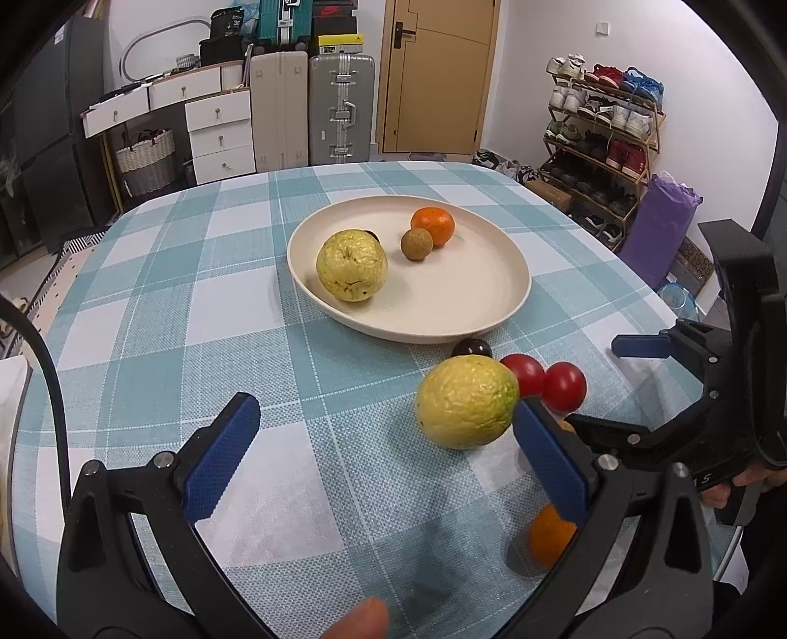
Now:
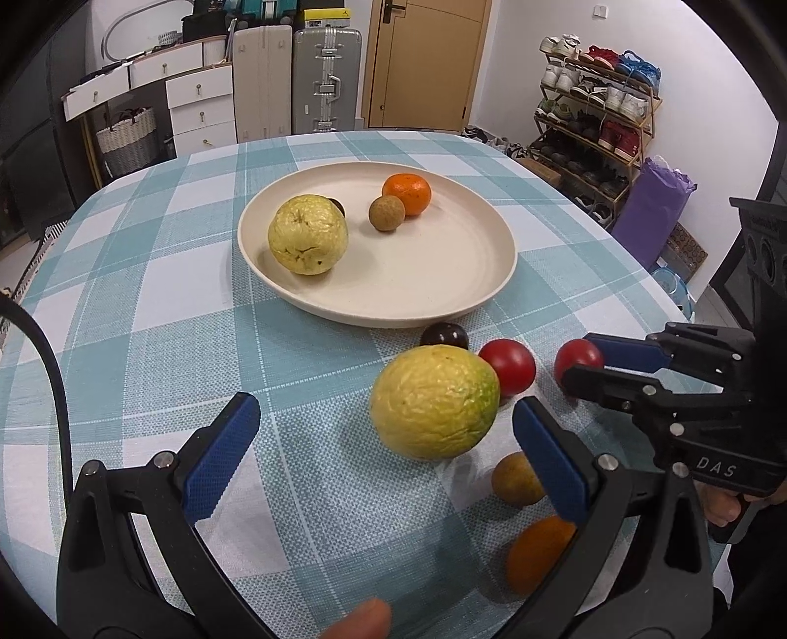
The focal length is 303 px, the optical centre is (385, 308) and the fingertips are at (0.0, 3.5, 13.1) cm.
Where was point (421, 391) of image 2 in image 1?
[460, 388]
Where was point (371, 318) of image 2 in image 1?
[410, 334]
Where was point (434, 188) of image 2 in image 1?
[456, 220]
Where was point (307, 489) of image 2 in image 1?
[360, 479]
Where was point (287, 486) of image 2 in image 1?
[343, 476]
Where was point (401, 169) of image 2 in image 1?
[426, 202]
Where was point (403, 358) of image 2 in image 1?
[442, 365]
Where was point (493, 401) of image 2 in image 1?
[514, 398]
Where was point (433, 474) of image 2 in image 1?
[466, 462]
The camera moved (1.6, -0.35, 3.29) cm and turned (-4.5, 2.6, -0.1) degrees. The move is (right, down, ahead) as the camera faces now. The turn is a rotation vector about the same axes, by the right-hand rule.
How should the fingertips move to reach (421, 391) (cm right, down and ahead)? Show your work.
Match in image 1: (460, 388)
Lens distortion: too large to triangulate
Depth by eye ≈ 11.1 cm
Right of the camera ≈ 1.4 cm
Down from the camera ≈ 3.2 cm
Offset = (right, down, depth) - fingertips = (1.4, 3.2, 11.1) - (0.0, 3.5, 13.1) = (1.4, -0.3, -2.0) cm
Is that point where the fingertips would close? yes
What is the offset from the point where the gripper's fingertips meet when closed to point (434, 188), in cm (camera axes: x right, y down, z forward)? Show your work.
Match in image 1: (456, 220)
Lens distortion: small
Without the rotation = (456, 220) rotated by (4.5, -2.6, 0.1) degrees = (443, 195)
Disparity in x = 443 - 434 = 9 px, too small to triangulate
Depth by eye ≈ 29.1 cm
Right of the camera ≈ 5.0 cm
Down from the camera ≈ -12.3 cm
Offset = (right, down, depth) - fingertips = (5.0, -12.3, 29.1) - (0.0, 3.5, 13.1) = (5.0, -15.8, 16.0) cm
Is that point where the fingertips would close? no
